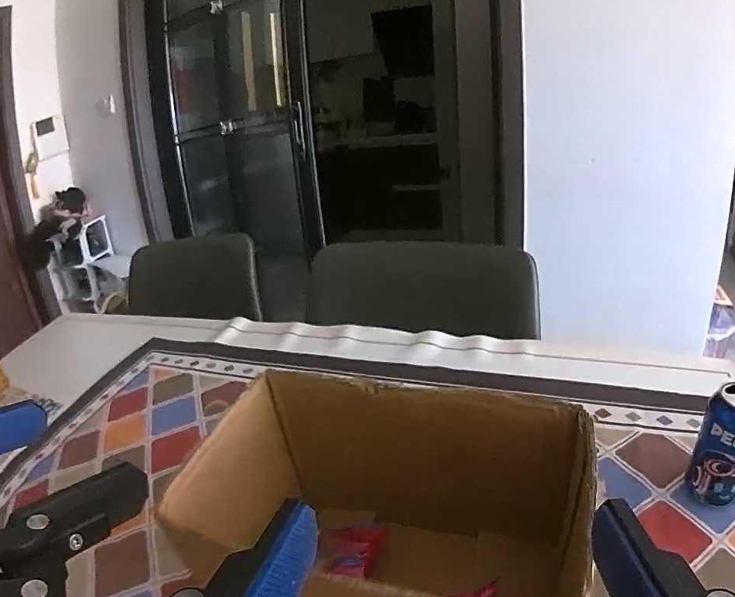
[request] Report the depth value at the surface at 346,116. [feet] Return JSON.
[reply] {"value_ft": 9.4}
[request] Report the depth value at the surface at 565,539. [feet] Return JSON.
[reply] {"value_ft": 0.9}
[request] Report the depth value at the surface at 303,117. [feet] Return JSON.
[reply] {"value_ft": 5.1}
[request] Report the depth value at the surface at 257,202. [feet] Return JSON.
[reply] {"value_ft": 5.9}
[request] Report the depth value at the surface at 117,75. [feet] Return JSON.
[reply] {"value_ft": 5.5}
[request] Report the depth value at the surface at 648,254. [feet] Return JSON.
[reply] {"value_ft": 3.9}
